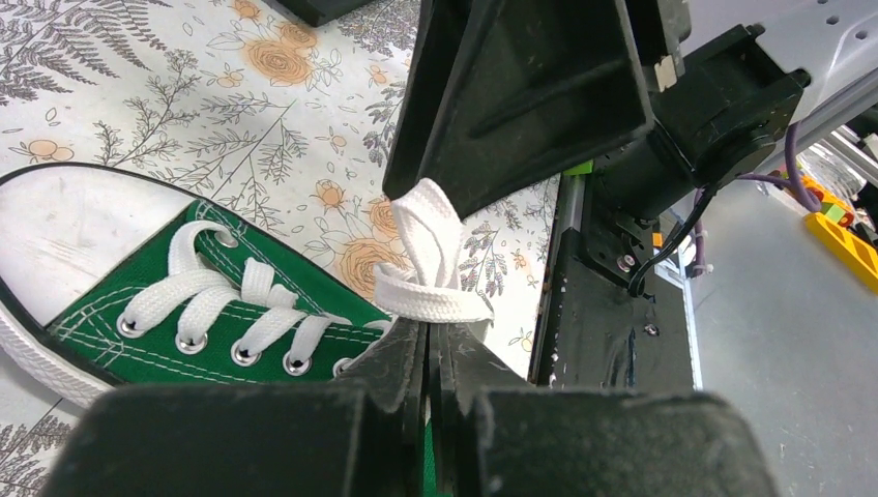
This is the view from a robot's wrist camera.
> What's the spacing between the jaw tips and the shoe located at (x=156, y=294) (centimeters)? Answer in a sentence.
The gap from the gripper tips to the shoe located at (x=156, y=294) is around 9.1 cm.
